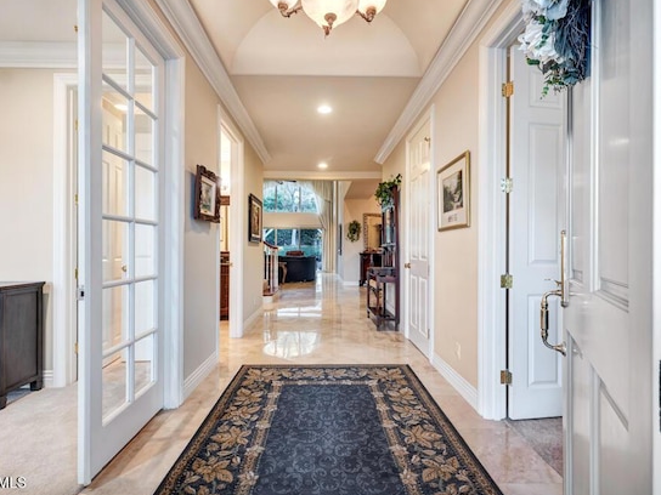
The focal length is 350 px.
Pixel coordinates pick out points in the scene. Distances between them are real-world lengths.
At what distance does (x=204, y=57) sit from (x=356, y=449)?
293cm

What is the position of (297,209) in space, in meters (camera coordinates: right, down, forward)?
(-1.39, -1.57, 14.29)

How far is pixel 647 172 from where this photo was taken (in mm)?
492

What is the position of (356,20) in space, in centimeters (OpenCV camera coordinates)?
(22, -193, 295)

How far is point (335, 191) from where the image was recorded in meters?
12.7

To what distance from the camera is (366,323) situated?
513cm

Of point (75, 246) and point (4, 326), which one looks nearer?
point (4, 326)

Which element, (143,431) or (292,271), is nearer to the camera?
(143,431)

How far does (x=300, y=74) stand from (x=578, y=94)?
8.70ft

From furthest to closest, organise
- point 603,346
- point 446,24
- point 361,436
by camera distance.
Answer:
point 446,24 → point 361,436 → point 603,346

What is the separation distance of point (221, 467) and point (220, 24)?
2955mm

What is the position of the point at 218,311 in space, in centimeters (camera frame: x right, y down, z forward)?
(-108, 61, 330)

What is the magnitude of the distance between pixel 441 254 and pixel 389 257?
2.17m

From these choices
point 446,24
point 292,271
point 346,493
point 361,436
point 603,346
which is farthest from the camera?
point 292,271

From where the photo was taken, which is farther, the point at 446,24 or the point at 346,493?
the point at 446,24

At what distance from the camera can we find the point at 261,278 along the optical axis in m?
5.83

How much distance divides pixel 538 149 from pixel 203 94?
2.53 metres

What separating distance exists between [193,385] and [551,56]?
282cm

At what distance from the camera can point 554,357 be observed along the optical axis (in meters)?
2.29

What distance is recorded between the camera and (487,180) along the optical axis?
7.44ft

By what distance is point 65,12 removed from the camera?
2374 mm

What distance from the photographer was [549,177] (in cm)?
224

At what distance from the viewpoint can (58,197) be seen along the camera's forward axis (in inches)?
106
